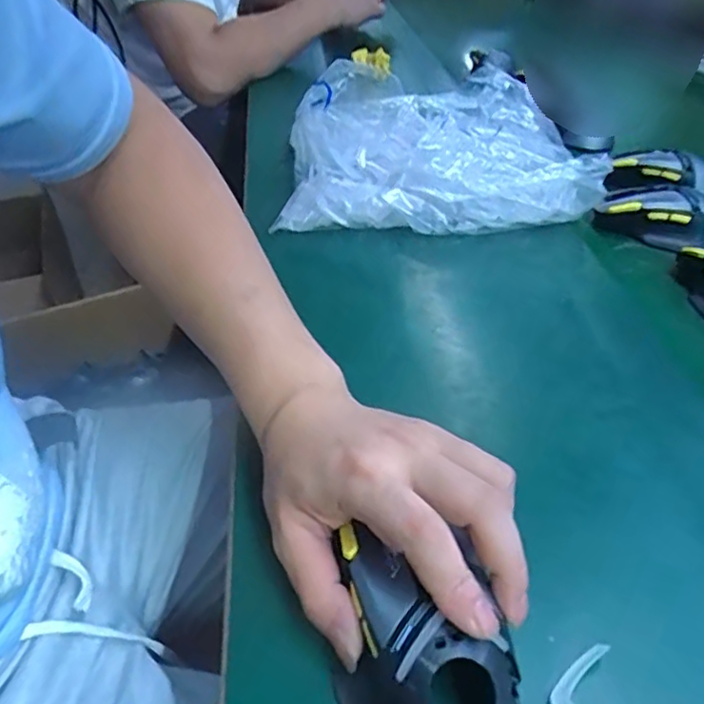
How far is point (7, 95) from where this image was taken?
1.009 ft

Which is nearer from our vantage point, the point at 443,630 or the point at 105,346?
the point at 443,630

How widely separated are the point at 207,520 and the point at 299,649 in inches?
7.85

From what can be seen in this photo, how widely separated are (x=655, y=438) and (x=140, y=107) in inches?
14.92

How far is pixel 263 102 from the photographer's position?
120.5cm

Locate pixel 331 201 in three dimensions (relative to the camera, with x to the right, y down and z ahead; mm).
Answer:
(-19, -140, 571)

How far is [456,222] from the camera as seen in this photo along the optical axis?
1.824 ft

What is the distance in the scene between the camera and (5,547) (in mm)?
325

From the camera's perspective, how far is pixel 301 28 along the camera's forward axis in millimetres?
1141

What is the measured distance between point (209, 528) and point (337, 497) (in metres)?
0.224

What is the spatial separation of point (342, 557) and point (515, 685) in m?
0.089

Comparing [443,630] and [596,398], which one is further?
[596,398]

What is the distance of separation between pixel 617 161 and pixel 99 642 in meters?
0.634

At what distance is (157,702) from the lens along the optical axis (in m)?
0.347

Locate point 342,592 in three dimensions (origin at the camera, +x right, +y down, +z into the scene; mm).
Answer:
(-4, 107, 273)

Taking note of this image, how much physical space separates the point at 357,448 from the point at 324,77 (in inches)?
18.37

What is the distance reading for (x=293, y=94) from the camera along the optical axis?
1.133 m

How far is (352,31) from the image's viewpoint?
1.111 meters

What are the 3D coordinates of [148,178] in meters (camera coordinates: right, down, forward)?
(-0.126, -0.107, 0.379)

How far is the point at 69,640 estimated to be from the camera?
36.0 cm

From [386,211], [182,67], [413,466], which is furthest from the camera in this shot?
[182,67]

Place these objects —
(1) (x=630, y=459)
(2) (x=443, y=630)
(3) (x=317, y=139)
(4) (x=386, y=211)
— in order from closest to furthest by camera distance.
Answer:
(2) (x=443, y=630) < (1) (x=630, y=459) < (4) (x=386, y=211) < (3) (x=317, y=139)

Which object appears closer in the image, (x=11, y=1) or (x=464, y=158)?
(x=11, y=1)
